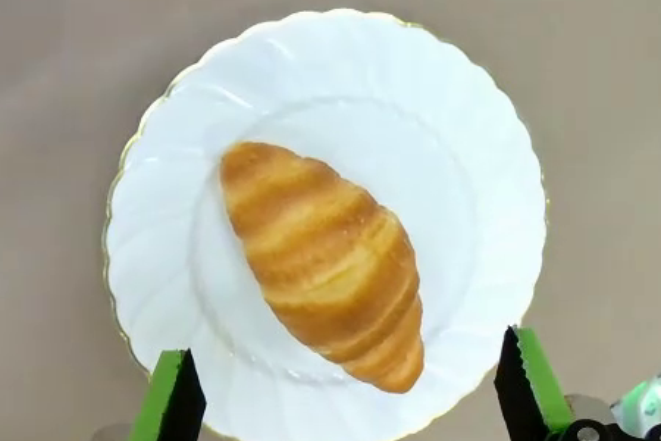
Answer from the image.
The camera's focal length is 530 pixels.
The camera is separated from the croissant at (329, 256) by 0.218 m.
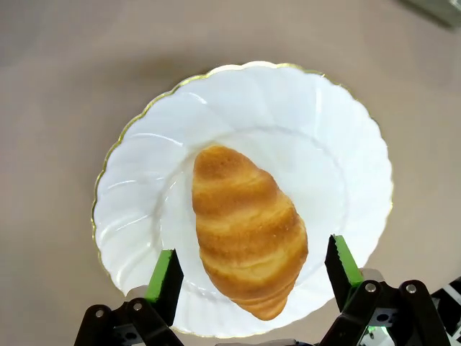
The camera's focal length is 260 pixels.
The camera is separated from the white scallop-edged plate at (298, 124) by 0.153 m.
